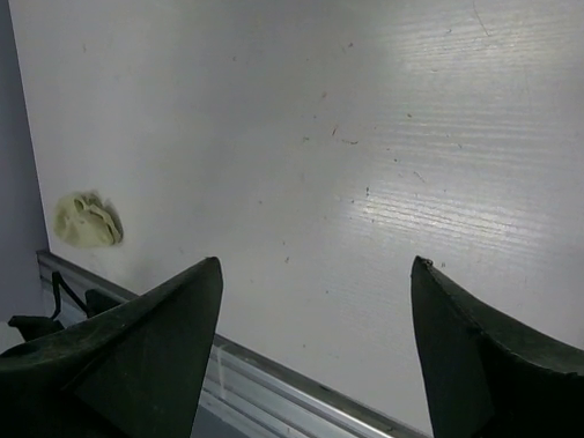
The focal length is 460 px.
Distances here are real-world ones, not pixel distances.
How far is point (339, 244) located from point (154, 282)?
12.05 inches

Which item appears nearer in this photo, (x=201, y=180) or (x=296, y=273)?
(x=296, y=273)

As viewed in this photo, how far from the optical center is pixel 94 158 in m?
0.62

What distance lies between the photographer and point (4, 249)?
786 mm

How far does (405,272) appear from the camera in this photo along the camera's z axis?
1.057 ft

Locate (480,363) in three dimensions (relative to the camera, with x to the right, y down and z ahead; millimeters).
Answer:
(33, 25, 76)

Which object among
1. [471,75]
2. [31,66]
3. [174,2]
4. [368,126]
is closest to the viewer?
[471,75]

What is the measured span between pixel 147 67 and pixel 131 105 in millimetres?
57

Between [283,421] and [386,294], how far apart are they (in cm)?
20.0

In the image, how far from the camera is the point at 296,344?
0.42 meters

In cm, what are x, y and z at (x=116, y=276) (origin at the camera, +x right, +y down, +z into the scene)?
(-24.1, 7.9, 64.7)

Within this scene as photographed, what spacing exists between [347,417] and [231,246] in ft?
0.63

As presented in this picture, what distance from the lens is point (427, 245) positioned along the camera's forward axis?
30.6cm

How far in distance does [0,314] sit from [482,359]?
90.5 cm

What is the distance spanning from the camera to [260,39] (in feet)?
1.22

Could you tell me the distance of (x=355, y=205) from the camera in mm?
340

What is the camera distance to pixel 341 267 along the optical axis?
1.189ft

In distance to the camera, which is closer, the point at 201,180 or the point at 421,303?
the point at 421,303

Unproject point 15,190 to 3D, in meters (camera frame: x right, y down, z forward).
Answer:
(-0.453, -0.048, 0.781)

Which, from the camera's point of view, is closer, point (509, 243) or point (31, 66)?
point (509, 243)

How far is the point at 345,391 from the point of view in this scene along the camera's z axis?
1.276 feet

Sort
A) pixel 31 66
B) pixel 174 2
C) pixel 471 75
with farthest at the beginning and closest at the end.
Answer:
pixel 31 66 → pixel 174 2 → pixel 471 75

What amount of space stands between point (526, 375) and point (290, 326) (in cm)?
37.1
